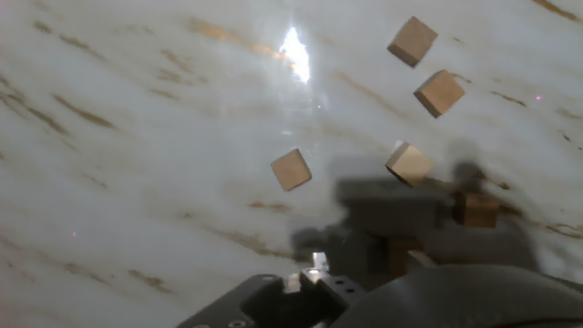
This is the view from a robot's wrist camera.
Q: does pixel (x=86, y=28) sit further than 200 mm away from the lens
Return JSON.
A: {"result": true}
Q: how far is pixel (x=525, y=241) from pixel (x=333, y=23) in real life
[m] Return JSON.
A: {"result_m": 0.297}
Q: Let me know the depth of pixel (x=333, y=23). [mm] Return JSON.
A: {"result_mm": 405}
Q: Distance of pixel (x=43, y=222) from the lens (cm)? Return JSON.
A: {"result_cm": 43.7}
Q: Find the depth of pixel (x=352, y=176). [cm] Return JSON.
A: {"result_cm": 42.3}
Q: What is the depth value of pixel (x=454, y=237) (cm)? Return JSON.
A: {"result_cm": 42.9}
